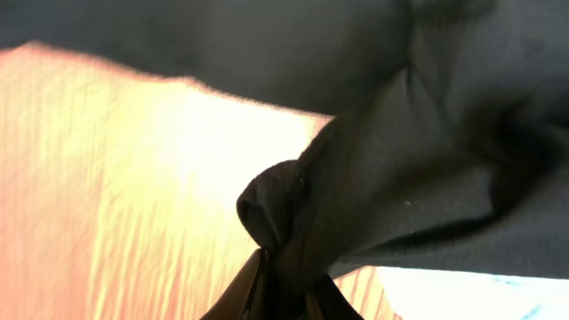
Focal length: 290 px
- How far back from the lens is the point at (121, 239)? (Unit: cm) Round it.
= 23
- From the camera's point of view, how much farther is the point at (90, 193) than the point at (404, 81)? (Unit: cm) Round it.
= 5
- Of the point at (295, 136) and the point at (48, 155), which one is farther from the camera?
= point at (48, 155)
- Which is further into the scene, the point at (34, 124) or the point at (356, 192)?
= point at (34, 124)
